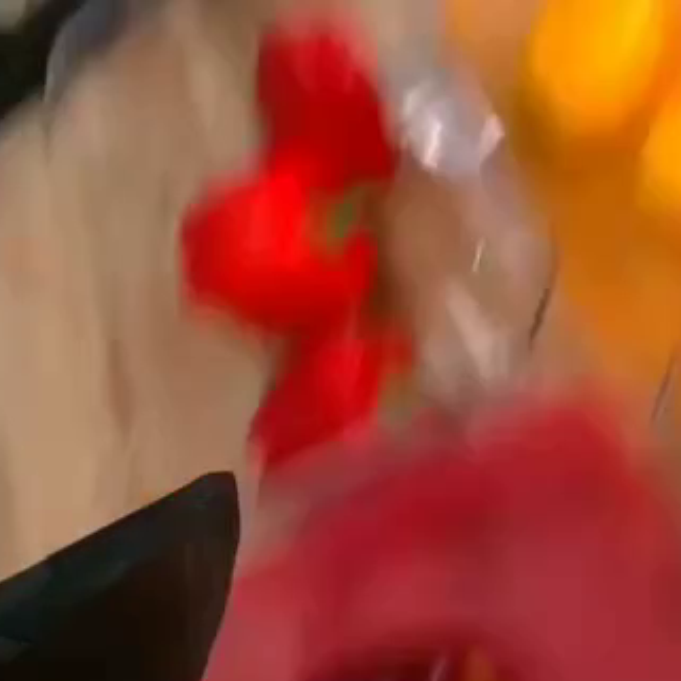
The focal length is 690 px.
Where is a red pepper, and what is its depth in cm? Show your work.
Pixel: (315, 83)
Edges: (266, 124), (375, 89)
Apparent size = sqrt((375 - 266)**2 + (124 - 89)**2) = 114 px
Real size ~ 5.0 cm
Depth = focal length * real size / apparent size = 690 * 5.0 / 114 = 30.3 cm
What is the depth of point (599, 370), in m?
0.279
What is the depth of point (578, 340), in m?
0.287
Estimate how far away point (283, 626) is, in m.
0.296
